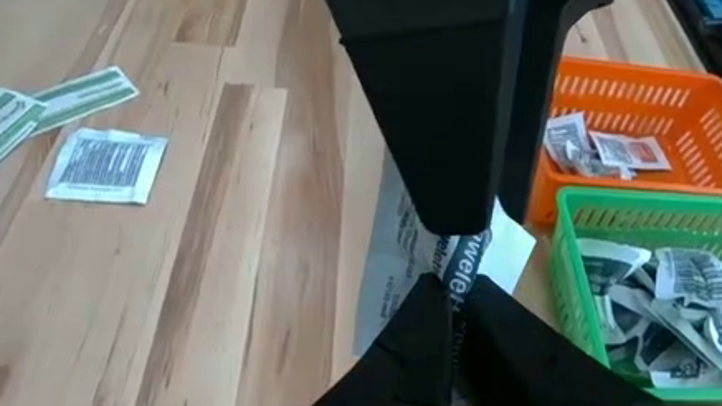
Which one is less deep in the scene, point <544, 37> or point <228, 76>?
point <544, 37>

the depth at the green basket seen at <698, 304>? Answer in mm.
approximately 247 mm

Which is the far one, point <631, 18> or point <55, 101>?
point <631, 18>

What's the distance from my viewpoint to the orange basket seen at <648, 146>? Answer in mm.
approximately 376 mm

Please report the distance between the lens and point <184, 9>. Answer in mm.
approximately 430 mm

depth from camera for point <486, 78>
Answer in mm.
approximately 84 mm

